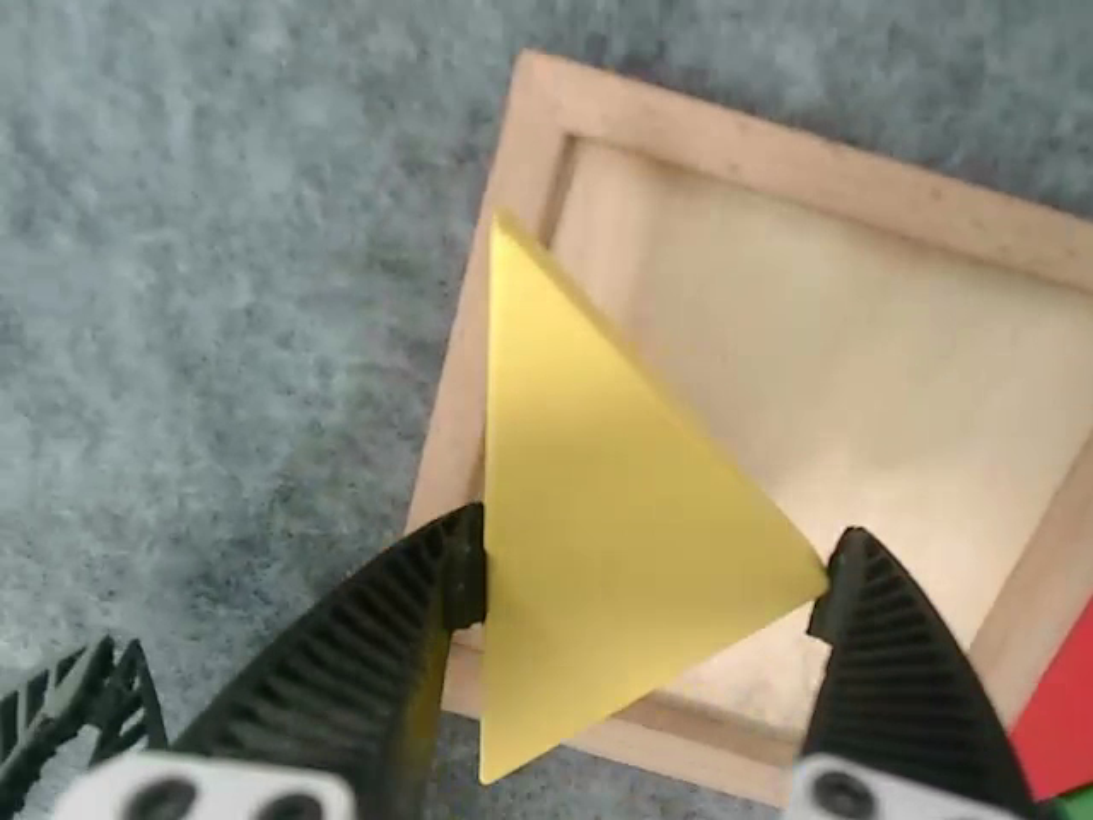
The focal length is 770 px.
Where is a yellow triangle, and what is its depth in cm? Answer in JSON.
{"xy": [639, 556], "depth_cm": 11.3}
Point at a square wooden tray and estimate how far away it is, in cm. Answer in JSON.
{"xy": [871, 323], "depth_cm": 13.6}
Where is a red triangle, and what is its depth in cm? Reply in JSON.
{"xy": [1052, 733], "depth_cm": 14.9}
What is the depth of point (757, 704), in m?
0.16
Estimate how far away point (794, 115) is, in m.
0.13
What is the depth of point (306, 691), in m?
0.09
